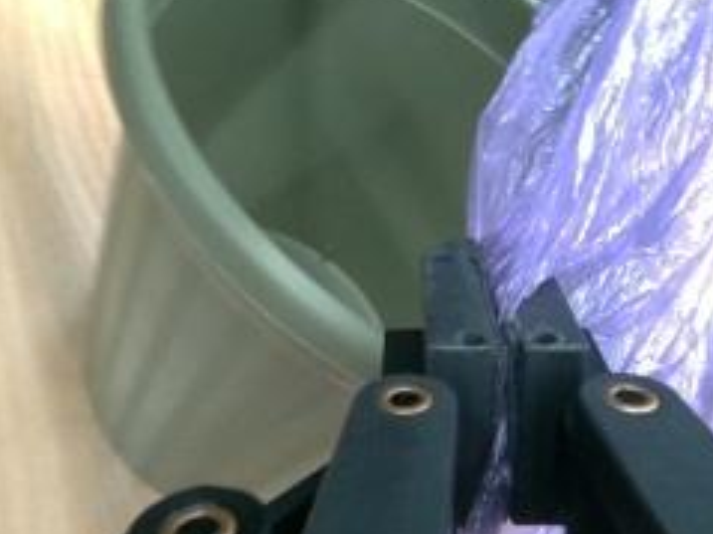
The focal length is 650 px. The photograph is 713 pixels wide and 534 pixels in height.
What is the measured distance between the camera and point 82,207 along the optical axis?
0.349 meters

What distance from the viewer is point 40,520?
0.884ft

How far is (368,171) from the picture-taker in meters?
0.343

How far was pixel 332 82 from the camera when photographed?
12.09 inches

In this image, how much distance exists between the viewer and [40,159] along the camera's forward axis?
35.3cm

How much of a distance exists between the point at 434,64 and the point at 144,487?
0.752ft

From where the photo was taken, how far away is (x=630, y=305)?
0.332 feet

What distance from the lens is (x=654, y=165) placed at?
0.110m

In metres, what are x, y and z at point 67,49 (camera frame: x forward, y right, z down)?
(0.400, -0.171, -0.131)

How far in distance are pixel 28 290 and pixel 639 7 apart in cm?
29.0

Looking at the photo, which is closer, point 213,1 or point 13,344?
point 213,1

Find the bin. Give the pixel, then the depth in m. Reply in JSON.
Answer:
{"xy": [225, 317], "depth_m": 0.168}

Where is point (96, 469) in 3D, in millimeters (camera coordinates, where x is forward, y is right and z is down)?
(288, -108, 85)

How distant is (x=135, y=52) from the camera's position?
146 mm

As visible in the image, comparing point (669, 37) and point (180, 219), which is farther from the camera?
point (180, 219)

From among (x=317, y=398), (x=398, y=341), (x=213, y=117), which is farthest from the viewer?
(x=213, y=117)

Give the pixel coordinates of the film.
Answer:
(657, 138)

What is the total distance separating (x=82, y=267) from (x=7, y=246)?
0.033 metres

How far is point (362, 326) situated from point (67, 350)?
0.711ft
